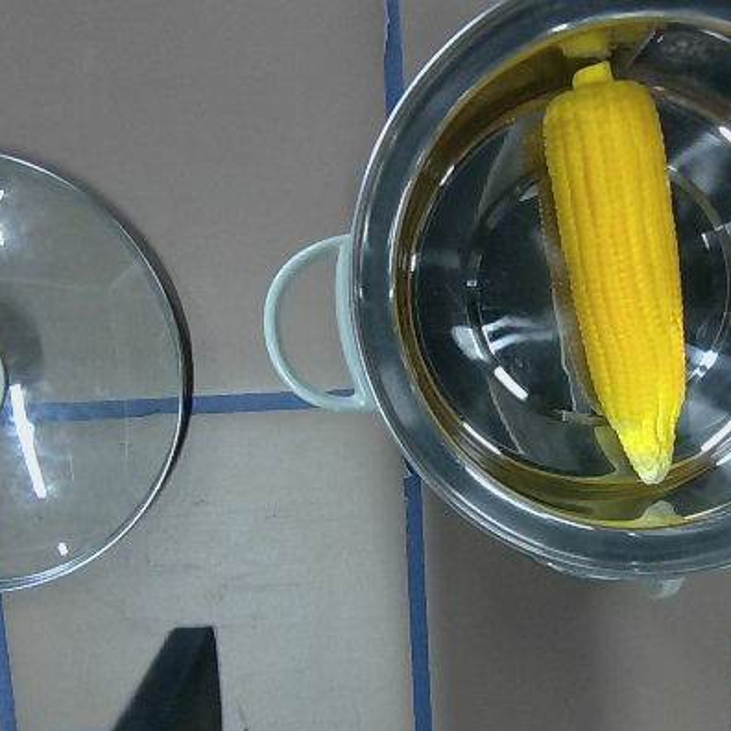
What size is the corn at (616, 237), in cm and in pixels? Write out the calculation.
Real size ≈ 18.7 cm
Edges: (592, 64), (652, 483)
Size in the image = sqrt((652 - 592)^2 + (483 - 64)^2) = 423 px
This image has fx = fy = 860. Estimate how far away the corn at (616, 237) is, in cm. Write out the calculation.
Distance from the camera = focal length * real size / size in the image = 860 * 18.7 / 423 = 38.0 cm
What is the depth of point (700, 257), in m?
0.430
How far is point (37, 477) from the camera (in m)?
0.473
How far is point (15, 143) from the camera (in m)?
0.451
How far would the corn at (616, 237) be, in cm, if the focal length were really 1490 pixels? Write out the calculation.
Distance from the camera = focal length * real size / size in the image = 1490 * 18.7 / 423 = 65.9 cm
